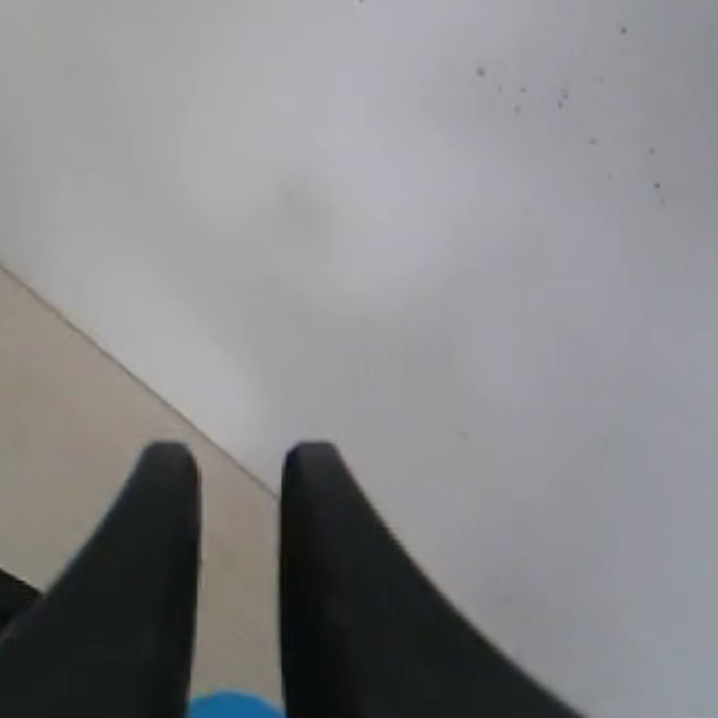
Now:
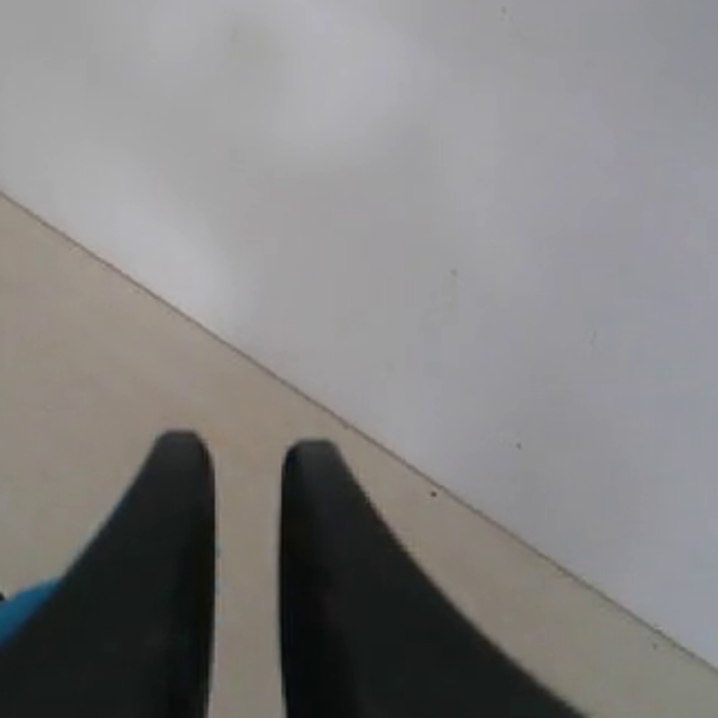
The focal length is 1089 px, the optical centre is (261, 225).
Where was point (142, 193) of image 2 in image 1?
[184, 323]
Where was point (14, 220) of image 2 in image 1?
[57, 330]
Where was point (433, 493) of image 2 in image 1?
hidden
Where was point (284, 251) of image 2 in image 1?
[312, 393]
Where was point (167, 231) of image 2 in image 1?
[203, 360]
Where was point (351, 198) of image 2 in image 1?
[379, 354]
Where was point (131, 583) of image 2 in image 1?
on the gripper
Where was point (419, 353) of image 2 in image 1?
[428, 502]
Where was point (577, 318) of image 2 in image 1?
[575, 488]
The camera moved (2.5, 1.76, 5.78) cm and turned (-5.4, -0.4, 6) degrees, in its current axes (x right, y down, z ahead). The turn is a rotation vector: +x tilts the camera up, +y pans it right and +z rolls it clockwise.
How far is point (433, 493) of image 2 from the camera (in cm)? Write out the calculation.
Match in image 1: hidden, so can't triangulate
Depth ≈ 49.8 cm
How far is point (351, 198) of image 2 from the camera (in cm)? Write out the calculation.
Match in image 1: (379, 354)
Lens distortion: small
With the camera's turn undone = (379, 354) rotated by (5.4, 0.4, -6) degrees = (393, 238)
Disparity in x = 393 - 351 = 42 px
Pixels from centre = 393 - 261 = 132 px
Depth = (focal length * move right - pixels from centre * move ahead) / disparity = (1089 * 2.5 - 132 * 5.78) / 42 = (2722.5 - 762.96) / 42 = 1959.54 / 42 = 46.7 cm
